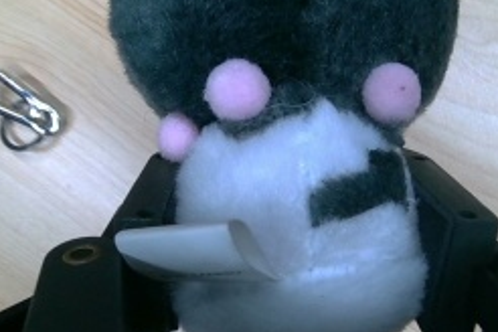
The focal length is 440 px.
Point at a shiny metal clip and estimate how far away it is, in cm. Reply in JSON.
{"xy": [25, 110], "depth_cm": 23.7}
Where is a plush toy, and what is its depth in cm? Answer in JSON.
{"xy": [284, 17], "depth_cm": 7.0}
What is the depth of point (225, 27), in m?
0.072
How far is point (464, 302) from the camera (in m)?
0.077
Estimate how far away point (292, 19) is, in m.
0.070
